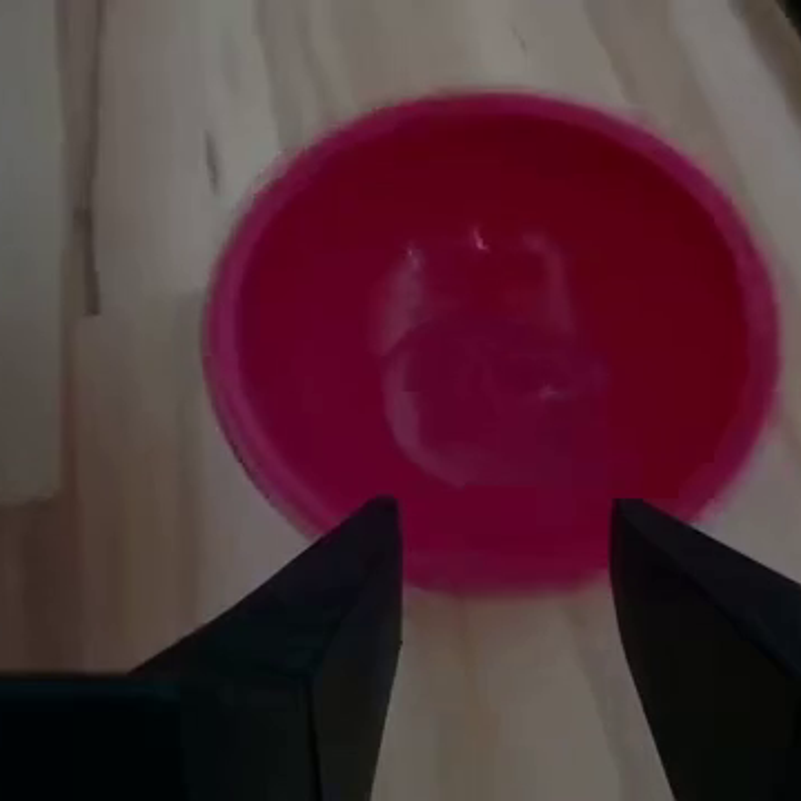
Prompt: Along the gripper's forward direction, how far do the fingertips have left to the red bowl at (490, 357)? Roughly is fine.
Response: 3 inches

